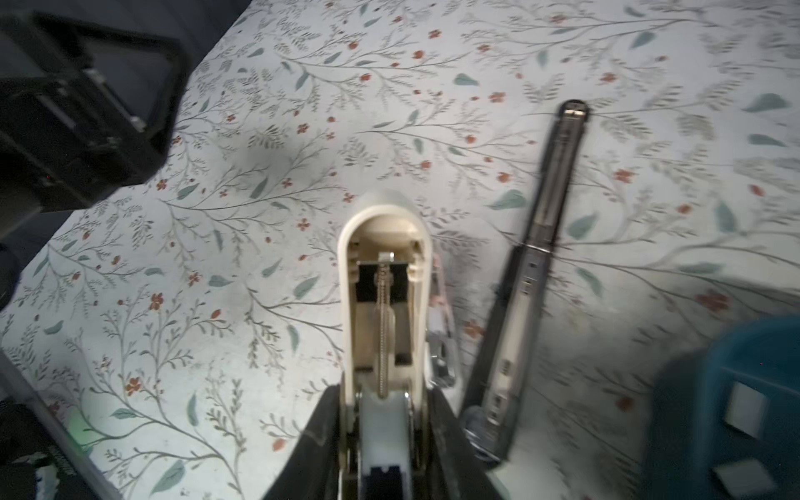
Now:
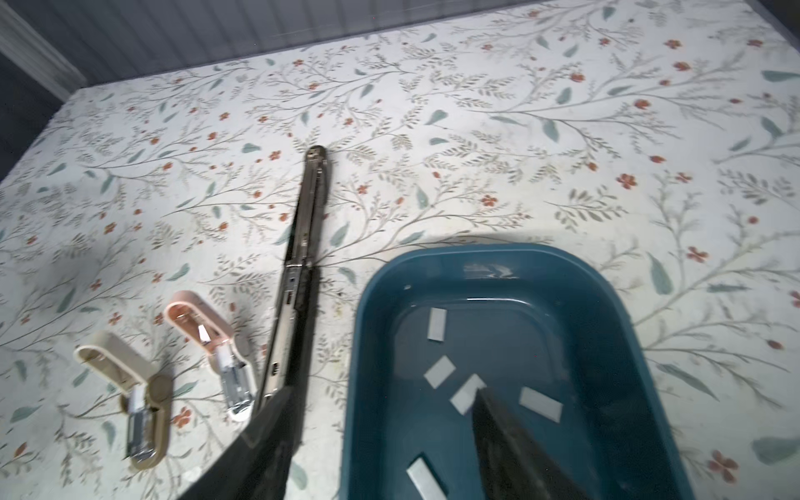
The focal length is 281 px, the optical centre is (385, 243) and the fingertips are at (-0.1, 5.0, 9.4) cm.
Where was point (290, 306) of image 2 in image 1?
[528, 297]
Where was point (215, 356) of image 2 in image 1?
[425, 307]
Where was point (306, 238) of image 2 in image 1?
[552, 218]
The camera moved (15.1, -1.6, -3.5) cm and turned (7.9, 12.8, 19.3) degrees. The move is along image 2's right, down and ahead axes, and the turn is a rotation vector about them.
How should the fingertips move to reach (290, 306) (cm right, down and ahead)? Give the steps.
Match in image 1: (528, 297)
Lens distortion: small
With the camera's turn undone = (528, 297) rotated by (-7.9, -12.8, -19.3) degrees = (474, 293)
Parallax in x = 474 − 290 = 184 px
Pixels from centre = 474 − 385 = 89 px
Depth = (focal length × move right − pixels from centre × move ahead) / parallax = (281 × 15.1 − 89 × (-3.5)) / 184 = (4243.1 − (-311.5)) / 184 = 4554.6 / 184 = 24.8 cm
Right of the camera ≈ -8.3 cm
Down from the camera ≈ 5.2 cm
Offset = (right, down, depth) − fingertips = (-8.3, 5.2, 24.8) − (-0.1, 5.0, 9.4) = (-8.2, 0.2, 15.4) cm
Between the fingers? no
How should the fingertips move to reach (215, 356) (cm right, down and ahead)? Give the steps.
Match in image 1: (425, 307)
Lens distortion: small
With the camera's turn undone = (425, 307) rotated by (-7.9, -12.8, -19.3) degrees = (389, 340)
Parallax in x = 389 − 215 = 174 px
Pixels from centre = 389 − 385 = 4 px
Depth = (focal length × move right − pixels from centre × move ahead) / parallax = (281 × 15.1 − 4 × (-3.5)) / 174 = (4243.1 − (-14)) / 174 = 4257.1 / 174 = 24.5 cm
Right of the camera ≈ -14.8 cm
Down from the camera ≈ 9.2 cm
Offset = (right, down, depth) − fingertips = (-14.8, 9.2, 24.5) − (-0.1, 5.0, 9.4) = (-14.7, 4.2, 15.1) cm
Between the fingers? no
